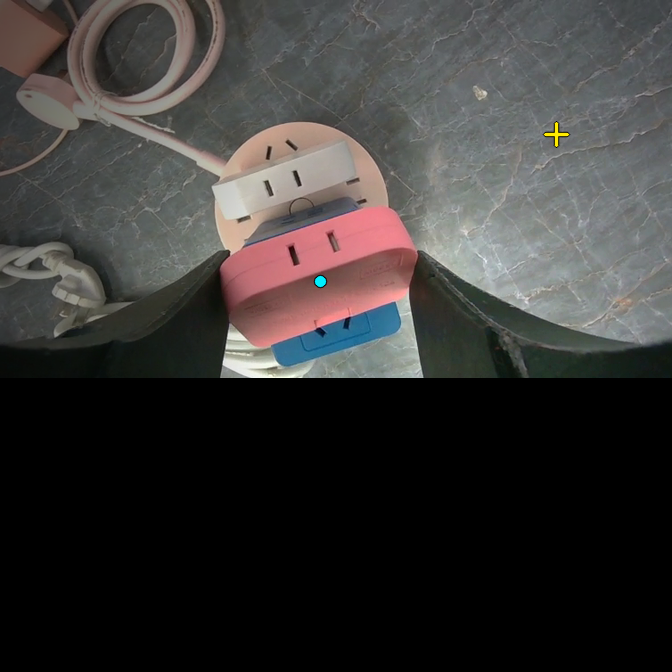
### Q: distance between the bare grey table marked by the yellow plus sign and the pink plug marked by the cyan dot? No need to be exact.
191 mm

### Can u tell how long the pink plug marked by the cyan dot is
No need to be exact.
63 mm

